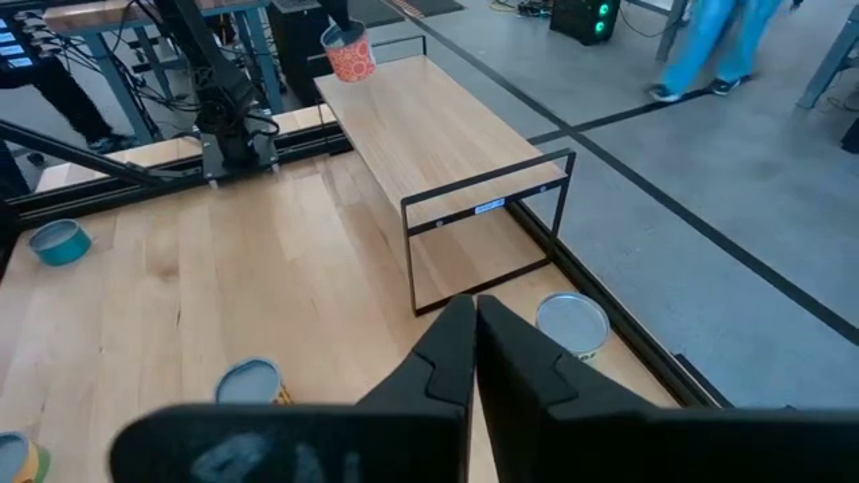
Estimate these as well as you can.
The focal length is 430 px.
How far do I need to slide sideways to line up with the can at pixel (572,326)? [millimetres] right by 124
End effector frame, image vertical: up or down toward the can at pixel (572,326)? down
